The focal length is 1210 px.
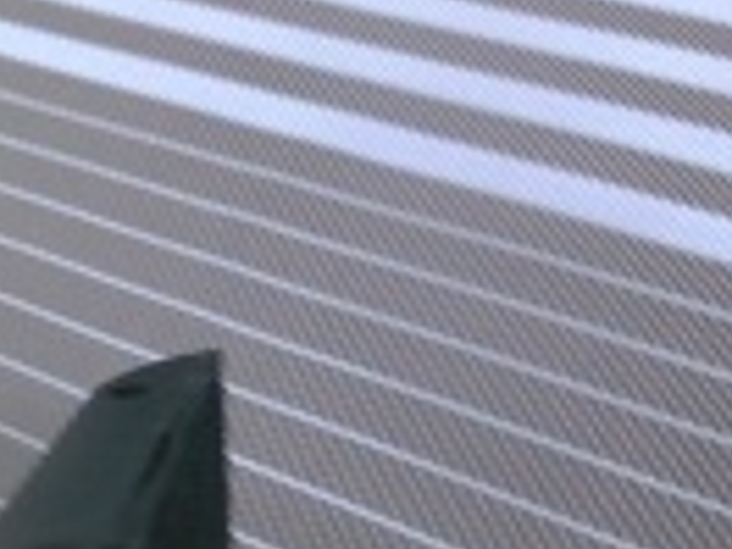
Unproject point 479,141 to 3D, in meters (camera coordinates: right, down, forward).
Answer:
(0.025, -0.028, 0.259)

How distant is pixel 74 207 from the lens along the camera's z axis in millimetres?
266

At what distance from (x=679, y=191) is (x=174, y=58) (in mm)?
127

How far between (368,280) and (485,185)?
33 millimetres

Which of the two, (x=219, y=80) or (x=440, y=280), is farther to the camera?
(x=219, y=80)

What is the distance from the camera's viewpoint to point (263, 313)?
23.6 cm

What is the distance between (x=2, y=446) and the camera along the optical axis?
225 mm

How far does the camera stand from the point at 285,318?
0.235m

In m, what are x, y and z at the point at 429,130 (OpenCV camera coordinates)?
(0.014, -0.031, 0.264)

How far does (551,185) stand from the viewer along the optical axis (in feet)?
0.808

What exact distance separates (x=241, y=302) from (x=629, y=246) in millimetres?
77

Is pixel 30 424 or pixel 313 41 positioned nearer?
pixel 30 424

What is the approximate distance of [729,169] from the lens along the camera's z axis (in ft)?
0.791

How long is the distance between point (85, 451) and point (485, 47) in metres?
0.210

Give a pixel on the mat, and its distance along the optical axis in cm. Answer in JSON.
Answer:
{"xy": [640, 119], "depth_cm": 25.5}

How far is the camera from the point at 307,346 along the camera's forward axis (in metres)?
0.229

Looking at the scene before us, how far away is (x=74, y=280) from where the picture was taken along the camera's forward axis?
25.1 cm
